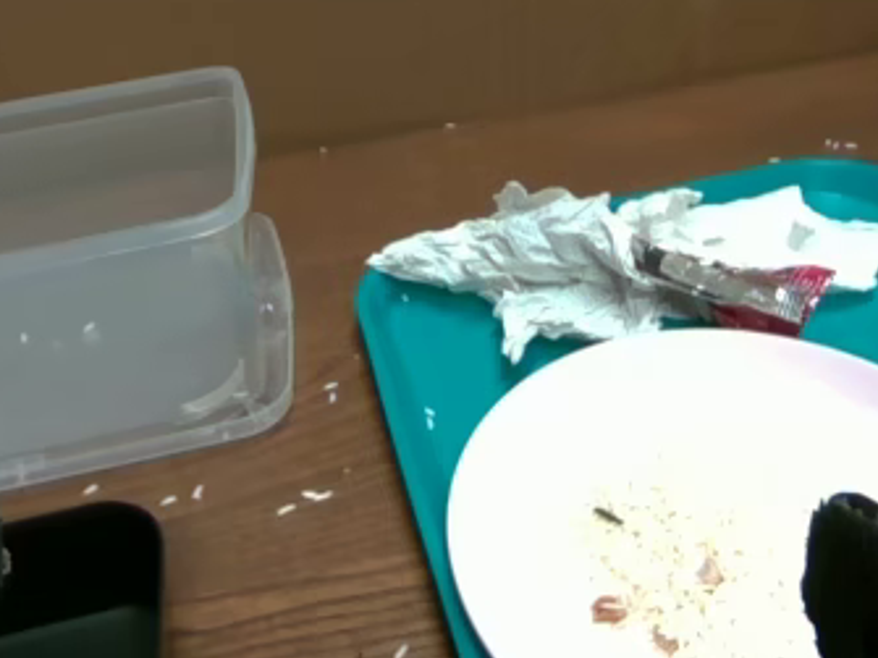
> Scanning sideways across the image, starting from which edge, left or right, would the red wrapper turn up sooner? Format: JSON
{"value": "right"}
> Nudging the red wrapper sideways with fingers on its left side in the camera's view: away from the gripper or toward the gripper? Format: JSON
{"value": "away from the gripper"}
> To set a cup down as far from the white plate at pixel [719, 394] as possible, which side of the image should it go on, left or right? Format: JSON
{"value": "left"}
